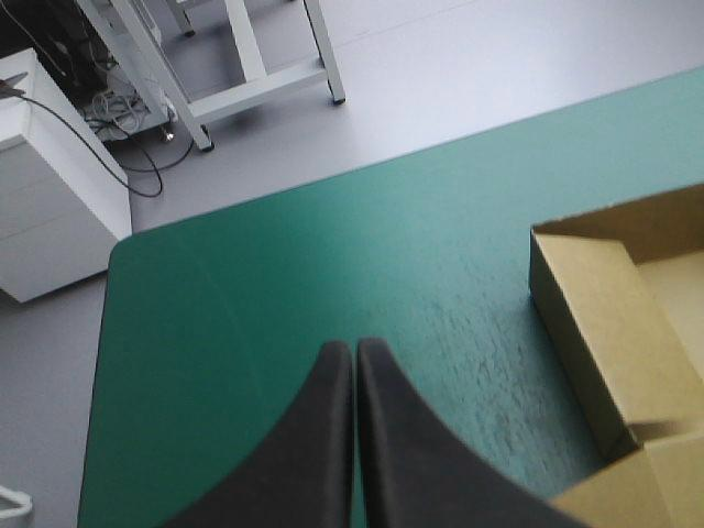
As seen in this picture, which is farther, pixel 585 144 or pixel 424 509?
pixel 585 144

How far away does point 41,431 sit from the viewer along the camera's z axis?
156.8 cm

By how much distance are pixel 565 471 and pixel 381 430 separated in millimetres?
461

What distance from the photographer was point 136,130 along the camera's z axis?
2216 millimetres

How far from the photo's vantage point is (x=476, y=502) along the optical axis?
0.202ft

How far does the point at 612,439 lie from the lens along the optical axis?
0.43 metres

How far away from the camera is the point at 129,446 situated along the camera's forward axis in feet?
1.89

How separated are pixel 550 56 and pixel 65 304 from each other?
6.359 feet

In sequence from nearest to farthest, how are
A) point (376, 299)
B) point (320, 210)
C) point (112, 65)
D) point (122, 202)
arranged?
point (376, 299) < point (320, 210) < point (122, 202) < point (112, 65)

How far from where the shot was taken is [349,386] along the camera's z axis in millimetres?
96

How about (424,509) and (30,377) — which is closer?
(424,509)

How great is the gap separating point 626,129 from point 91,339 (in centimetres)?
162.8

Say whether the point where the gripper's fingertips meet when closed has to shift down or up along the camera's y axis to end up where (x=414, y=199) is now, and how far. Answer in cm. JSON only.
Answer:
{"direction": "up", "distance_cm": 8.0}

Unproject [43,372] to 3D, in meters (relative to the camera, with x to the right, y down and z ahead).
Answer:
(-0.937, 0.418, 1.695)

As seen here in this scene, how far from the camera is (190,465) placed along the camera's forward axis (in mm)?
547

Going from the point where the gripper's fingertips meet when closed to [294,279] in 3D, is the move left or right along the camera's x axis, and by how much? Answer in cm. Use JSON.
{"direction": "left", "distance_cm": 6.7}

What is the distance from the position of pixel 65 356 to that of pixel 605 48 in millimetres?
2124

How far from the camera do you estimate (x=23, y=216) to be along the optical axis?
1.56 m

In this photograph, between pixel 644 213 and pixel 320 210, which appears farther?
pixel 320 210

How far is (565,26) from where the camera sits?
2.13 meters

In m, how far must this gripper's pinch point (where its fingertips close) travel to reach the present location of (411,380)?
0.45

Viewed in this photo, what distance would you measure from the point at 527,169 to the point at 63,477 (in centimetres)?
144.7

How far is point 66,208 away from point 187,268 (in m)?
1.08

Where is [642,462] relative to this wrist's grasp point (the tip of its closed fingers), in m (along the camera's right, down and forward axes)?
(0.199, 0.122, 0.253)

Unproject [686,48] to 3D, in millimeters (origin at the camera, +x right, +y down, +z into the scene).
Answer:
(1175, -653, 1905)

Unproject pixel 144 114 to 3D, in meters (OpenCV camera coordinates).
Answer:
(-0.826, -0.498, 2.228)

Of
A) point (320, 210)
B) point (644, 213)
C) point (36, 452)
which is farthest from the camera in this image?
point (36, 452)
